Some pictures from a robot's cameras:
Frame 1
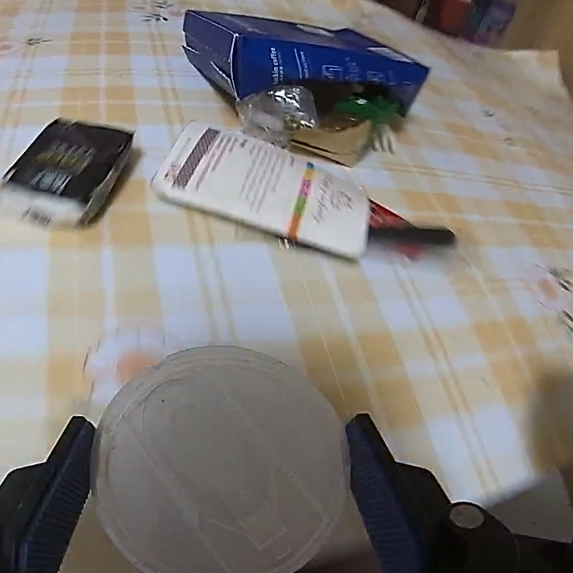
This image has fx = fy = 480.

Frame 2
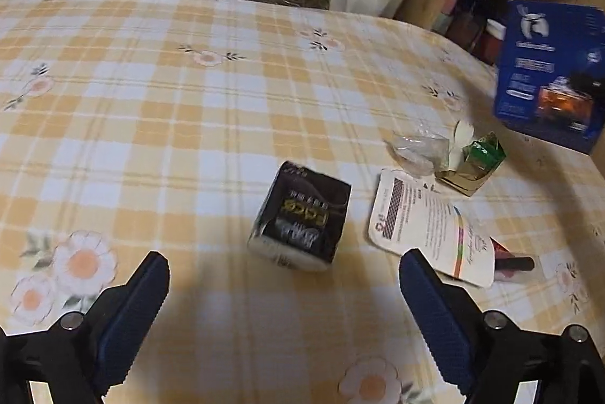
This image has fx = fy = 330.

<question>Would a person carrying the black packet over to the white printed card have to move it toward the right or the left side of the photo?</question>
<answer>Right</answer>
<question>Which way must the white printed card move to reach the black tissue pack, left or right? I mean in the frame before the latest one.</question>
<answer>Left</answer>
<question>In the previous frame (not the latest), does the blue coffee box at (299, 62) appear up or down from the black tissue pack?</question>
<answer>Up</answer>
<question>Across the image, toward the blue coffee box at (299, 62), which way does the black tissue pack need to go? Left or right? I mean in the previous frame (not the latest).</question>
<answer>Right</answer>
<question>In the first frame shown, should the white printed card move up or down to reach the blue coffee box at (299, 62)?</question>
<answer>Up</answer>
